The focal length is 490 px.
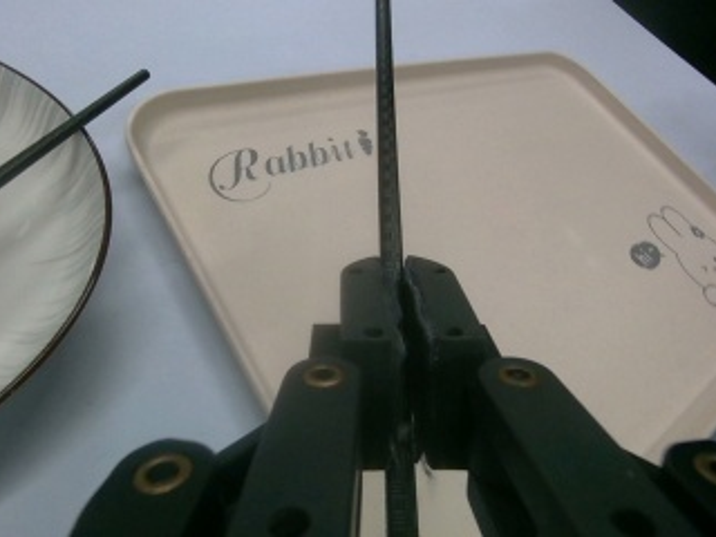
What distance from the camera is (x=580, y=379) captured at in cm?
23.5

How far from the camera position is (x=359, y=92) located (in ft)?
0.988

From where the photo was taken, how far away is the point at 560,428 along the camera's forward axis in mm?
61

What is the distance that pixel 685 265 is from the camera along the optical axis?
319 millimetres

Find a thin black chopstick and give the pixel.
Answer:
[385,133]

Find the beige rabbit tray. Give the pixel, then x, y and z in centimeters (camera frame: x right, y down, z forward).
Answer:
[542,191], at (11.7, -4.9, 31.0)

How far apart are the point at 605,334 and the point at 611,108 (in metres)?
0.230

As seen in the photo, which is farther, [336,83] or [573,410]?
[336,83]

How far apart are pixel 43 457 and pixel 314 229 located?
0.137 m

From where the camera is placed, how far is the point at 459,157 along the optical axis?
0.984ft

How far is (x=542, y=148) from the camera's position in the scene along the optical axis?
0.337 metres

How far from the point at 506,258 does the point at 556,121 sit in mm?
159

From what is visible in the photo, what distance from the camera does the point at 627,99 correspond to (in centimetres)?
43.5

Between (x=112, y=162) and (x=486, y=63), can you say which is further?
(x=486, y=63)

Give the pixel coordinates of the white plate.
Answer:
(5, 303)

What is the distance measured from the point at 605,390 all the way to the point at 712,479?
7.96 inches

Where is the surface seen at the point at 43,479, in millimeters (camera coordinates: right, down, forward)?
(-95, 64, 143)

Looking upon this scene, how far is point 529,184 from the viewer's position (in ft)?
1.013

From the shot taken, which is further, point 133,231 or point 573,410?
point 133,231

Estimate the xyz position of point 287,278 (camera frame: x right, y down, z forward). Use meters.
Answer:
(-0.031, 0.004, 0.210)
